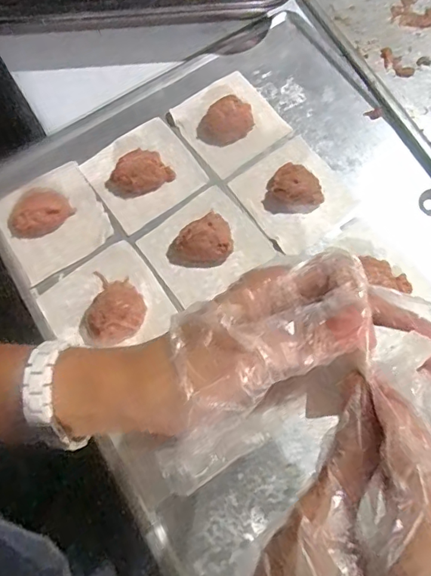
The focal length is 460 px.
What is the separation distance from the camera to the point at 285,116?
379 millimetres

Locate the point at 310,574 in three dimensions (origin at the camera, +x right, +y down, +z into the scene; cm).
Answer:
(3.3, 9.2, 17.9)

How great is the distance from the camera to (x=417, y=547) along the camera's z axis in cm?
16.0

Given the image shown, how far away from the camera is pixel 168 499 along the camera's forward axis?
32.3 cm

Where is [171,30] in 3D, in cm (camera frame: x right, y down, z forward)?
(-4.2, -24.5, 39.8)

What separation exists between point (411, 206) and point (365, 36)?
16.9 cm

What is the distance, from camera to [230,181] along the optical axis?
0.369 meters

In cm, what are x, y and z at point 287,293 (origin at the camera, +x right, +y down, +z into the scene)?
(3.3, 0.0, 21.5)

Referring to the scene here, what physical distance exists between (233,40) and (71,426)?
1.112ft

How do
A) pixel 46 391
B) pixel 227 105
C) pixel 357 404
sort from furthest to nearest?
pixel 227 105 > pixel 46 391 > pixel 357 404

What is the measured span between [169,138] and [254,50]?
11.9 cm

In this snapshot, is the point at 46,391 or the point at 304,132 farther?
the point at 304,132

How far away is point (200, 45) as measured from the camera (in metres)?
0.401

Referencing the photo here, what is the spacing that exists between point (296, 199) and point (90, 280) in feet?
0.549

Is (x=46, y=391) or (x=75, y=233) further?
(x=75, y=233)

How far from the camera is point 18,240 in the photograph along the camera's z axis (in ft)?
1.195

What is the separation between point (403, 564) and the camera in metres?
0.162

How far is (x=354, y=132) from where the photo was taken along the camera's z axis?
0.370 metres

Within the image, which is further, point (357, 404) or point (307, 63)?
point (307, 63)

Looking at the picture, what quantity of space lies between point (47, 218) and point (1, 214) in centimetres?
3.9

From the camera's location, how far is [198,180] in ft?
1.213

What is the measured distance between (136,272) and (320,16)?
0.953ft

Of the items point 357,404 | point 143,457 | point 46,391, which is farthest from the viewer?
point 143,457
